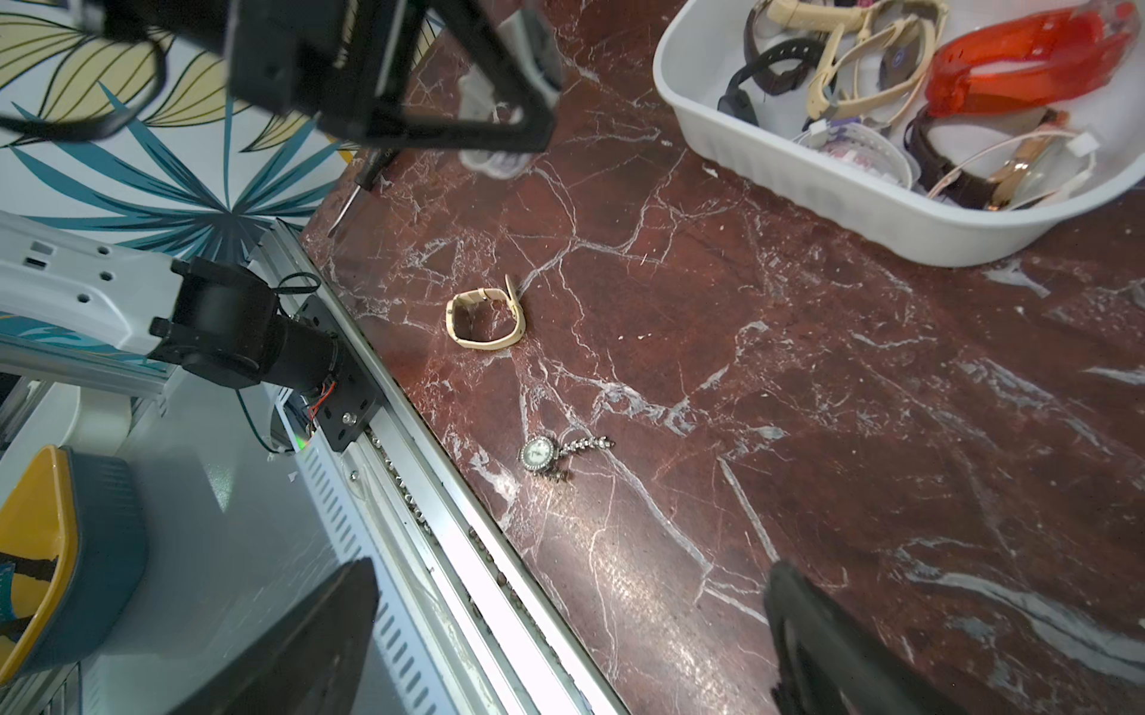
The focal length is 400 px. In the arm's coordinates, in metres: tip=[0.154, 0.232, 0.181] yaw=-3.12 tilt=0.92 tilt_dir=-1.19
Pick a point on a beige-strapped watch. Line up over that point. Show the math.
Beige-strapped watch: at (467, 299)
Going straight down, the gripper lands at: (684, 546)
Gap right in the image ≈ -0.169 m
Gap up in the image ≈ 0.187 m
Image right, in the arm's axes = (cos(yaw), sin(yaw)) = (cos(-3.12), sin(-3.12)) = (-1.000, -0.022)
Image up, in the arm's axes = (-sin(yaw), cos(yaw)) = (0.022, -1.000)
Move = gap right · image right + gap up · image up = -0.169 · (-1.000, -0.022) + 0.187 · (0.022, -1.000) = (0.173, -0.183) m
Target = tip + move = (0.154, 0.232) + (0.173, -0.183) = (0.327, 0.049) m
Length of the move = √(0.173² + (-0.183)²) = 0.252 m
Lined up already (within 0.02 m)? 0.252 ≥ 0.02, so no
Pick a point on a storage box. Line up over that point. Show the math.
Storage box: at (940, 234)
Going straight down, the gripper lands at: (684, 546)
Gap right in the image ≈ 0.140 m
Gap up in the image ≈ 0.131 m
Image right, in the arm's axes = (cos(yaw), sin(yaw)) = (cos(-3.12), sin(-3.12)) = (-1.000, -0.022)
Image up, in the arm's axes = (-sin(yaw), cos(yaw)) = (0.022, -1.000)
Move = gap right · image right + gap up · image up = 0.140 · (-1.000, -0.022) + 0.131 · (0.022, -1.000) = (-0.137, -0.134) m
Target = tip + move = (0.154, 0.232) + (-0.137, -0.134) = (0.017, 0.098) m
Length of the move = √((-0.137)² + (-0.134)²) = 0.192 m
Lined up already (within 0.02 m)? 0.192 ≥ 0.02, so no
